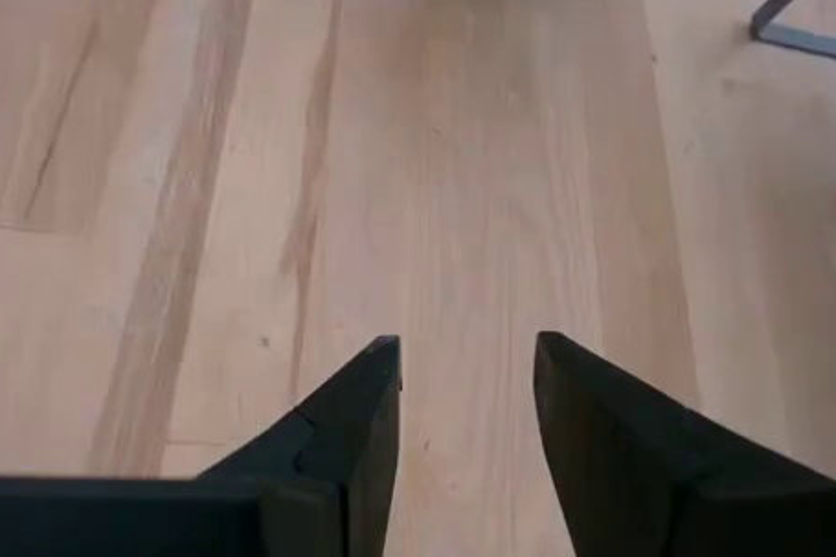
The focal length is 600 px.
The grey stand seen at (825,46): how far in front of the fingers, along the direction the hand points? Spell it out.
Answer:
thirty-two centimetres
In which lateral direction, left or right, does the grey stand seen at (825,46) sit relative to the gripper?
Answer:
right
